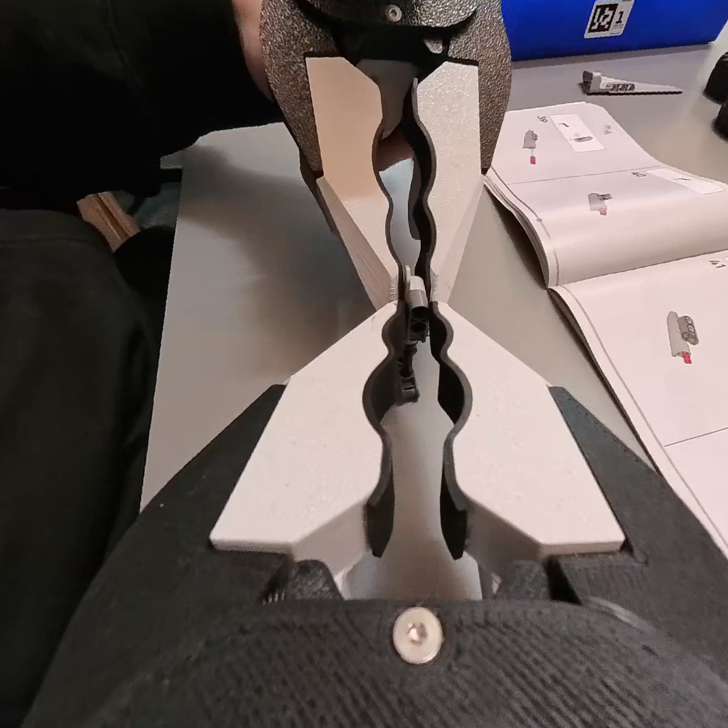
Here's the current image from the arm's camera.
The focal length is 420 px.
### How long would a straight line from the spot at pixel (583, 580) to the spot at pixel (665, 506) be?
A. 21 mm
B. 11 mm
A

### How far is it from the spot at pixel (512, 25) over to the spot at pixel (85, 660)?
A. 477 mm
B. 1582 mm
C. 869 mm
A

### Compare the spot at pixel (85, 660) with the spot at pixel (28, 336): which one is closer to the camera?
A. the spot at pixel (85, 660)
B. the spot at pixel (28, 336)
A

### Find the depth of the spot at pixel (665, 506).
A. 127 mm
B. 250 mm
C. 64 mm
C

